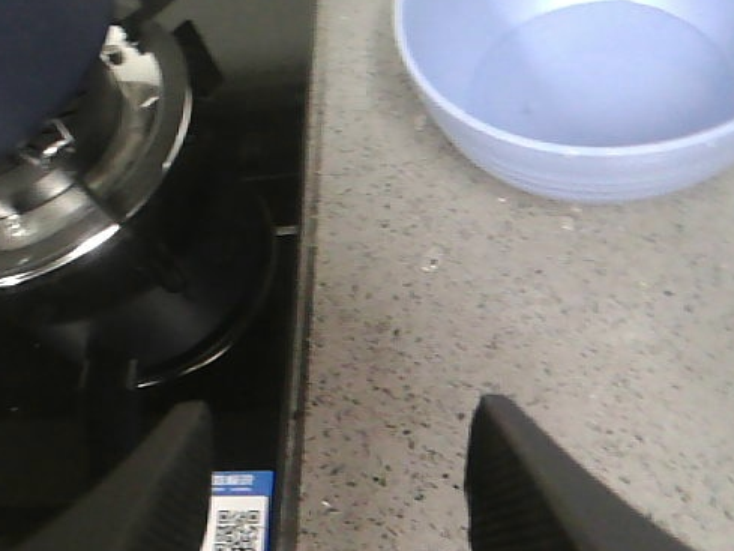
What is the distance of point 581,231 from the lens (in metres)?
0.296

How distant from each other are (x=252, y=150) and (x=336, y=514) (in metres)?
0.172

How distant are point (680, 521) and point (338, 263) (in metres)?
0.157

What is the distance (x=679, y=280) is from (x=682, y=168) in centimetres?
5.9

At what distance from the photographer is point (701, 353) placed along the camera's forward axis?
0.864 ft

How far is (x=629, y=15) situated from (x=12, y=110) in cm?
25.5

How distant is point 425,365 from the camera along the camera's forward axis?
0.927 ft

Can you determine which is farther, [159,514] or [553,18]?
[553,18]

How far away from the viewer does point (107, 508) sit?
8.1cm

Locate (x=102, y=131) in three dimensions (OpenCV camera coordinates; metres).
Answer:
(-0.127, -0.069, 0.348)

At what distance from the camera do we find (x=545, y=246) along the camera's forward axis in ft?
0.970

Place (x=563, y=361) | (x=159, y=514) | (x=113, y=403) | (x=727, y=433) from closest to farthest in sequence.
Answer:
(x=159, y=514), (x=727, y=433), (x=563, y=361), (x=113, y=403)

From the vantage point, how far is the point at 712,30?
29.9cm

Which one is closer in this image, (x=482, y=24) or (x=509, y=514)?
(x=509, y=514)

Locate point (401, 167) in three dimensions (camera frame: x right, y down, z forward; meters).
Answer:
(0.016, -0.049, 0.330)

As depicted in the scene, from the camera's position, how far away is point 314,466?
0.273 metres

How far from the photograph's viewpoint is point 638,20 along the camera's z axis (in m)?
0.316

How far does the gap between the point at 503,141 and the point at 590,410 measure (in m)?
0.100

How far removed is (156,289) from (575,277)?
177 millimetres

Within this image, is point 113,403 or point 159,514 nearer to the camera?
point 159,514

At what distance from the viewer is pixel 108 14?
0.310 metres

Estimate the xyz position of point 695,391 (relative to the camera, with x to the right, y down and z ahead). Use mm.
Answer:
(112, 39, 258)

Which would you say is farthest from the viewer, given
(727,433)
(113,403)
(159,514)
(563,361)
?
(113,403)
